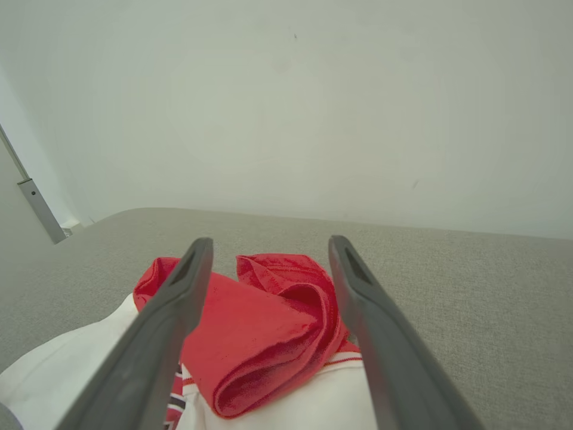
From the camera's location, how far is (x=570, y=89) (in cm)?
37.6

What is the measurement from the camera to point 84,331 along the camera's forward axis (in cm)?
26.2

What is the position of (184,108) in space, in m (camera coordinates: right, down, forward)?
(-0.221, -0.230, 0.647)

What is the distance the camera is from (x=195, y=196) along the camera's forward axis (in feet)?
2.442

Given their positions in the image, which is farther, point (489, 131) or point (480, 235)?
point (489, 131)

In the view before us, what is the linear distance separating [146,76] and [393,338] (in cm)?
74.9

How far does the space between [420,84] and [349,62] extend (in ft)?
0.376

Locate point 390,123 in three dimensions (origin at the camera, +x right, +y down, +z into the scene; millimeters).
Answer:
(169, -148, 490)

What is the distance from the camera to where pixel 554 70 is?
37.7cm

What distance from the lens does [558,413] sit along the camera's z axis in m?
0.154

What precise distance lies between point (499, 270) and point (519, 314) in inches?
2.46

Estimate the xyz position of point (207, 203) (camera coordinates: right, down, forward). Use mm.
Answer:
(-199, -29, 738)

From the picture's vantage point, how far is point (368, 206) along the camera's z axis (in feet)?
1.853

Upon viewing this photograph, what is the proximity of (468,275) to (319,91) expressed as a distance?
15.03 inches

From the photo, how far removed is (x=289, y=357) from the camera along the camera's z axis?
6.81 inches

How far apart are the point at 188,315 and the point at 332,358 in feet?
0.423

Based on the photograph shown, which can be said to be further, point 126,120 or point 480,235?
point 126,120

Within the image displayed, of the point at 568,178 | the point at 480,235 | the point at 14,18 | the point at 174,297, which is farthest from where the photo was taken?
the point at 14,18

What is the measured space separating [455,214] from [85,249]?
60.9cm

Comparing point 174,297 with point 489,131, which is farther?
point 489,131

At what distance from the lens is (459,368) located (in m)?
0.189

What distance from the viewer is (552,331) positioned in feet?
0.667

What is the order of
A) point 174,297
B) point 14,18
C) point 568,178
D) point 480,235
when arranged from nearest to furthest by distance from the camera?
point 174,297, point 480,235, point 568,178, point 14,18
